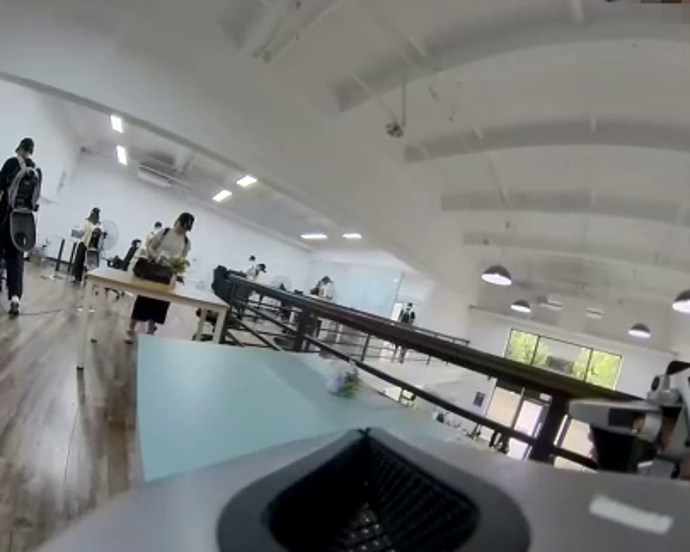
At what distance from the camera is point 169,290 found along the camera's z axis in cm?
192.1

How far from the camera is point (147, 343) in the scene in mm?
680

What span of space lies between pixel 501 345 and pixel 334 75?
6602mm

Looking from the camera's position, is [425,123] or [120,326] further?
[425,123]

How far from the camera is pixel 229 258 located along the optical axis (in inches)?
255.07

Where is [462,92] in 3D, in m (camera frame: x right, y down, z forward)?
(1.293, -2.111, 2.468)

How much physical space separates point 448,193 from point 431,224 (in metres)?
0.76

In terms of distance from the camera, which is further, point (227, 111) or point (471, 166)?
point (471, 166)

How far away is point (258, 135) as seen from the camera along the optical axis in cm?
255.3

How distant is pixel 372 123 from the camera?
10.905 feet

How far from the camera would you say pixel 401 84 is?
2.47 m

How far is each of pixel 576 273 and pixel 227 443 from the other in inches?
275.43

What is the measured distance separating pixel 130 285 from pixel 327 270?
472.0 cm

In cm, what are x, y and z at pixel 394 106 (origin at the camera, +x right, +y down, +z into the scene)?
(59.7, -214.5, 293.9)

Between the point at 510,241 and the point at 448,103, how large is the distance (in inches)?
127.46

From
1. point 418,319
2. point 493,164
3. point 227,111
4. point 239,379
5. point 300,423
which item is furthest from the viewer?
point 418,319

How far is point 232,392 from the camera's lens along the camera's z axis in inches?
22.75

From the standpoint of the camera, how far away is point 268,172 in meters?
2.71

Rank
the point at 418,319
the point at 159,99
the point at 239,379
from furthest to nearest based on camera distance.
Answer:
the point at 418,319, the point at 159,99, the point at 239,379

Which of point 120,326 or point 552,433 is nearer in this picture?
point 552,433

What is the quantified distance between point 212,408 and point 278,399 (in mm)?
191

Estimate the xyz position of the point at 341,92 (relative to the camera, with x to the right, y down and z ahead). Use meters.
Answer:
(-0.057, -2.281, 2.885)

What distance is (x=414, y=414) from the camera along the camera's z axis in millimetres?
756
